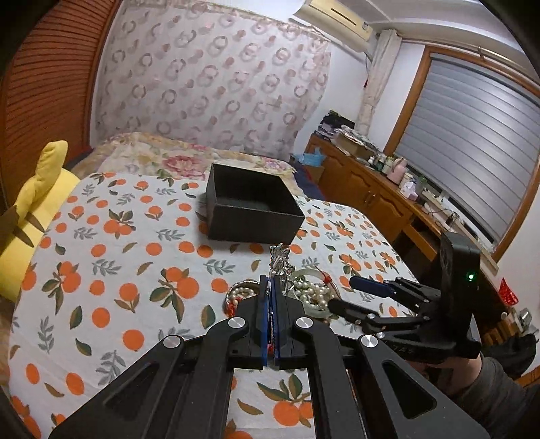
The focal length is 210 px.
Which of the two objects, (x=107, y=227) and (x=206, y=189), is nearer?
(x=107, y=227)

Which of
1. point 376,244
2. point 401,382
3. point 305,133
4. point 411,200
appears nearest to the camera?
point 401,382

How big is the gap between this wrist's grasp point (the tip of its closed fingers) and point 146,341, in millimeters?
127

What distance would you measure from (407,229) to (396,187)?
44.0cm

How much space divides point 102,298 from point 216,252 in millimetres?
154

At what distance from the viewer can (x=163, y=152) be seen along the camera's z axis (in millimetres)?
1077

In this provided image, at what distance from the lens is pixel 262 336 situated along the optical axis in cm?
7.4

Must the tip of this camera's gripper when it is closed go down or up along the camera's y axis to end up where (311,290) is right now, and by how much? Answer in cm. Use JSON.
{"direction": "down", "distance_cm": 3.7}

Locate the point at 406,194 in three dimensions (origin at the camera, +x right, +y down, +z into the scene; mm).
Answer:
(1037, -271, 1310)

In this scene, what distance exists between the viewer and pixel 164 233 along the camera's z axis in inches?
9.73

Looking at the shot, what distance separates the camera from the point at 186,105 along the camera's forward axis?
1.622m

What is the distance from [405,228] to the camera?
4.032 ft

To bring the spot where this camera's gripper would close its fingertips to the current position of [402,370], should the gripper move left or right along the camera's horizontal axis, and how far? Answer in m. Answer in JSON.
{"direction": "right", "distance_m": 0.043}

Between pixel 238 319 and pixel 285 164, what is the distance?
1558mm

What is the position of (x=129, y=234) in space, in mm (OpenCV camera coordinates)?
(-179, 6, 222)

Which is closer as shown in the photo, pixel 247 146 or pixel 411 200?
pixel 411 200

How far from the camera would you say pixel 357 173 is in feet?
5.404

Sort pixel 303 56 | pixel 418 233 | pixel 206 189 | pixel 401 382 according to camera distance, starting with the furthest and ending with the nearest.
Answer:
pixel 303 56
pixel 418 233
pixel 206 189
pixel 401 382

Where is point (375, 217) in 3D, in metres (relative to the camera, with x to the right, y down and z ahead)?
(0.828, -0.095, 1.474)

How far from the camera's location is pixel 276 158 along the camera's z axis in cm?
226.2

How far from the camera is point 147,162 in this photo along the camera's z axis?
2.988ft

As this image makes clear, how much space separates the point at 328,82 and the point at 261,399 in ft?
8.436

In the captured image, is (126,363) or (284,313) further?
(126,363)

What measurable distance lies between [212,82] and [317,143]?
51.53 inches

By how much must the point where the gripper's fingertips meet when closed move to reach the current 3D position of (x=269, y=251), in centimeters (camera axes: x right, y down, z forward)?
(0.0, -0.4, 16.5)

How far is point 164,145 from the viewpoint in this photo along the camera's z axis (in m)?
1.136

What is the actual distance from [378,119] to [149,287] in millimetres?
2452
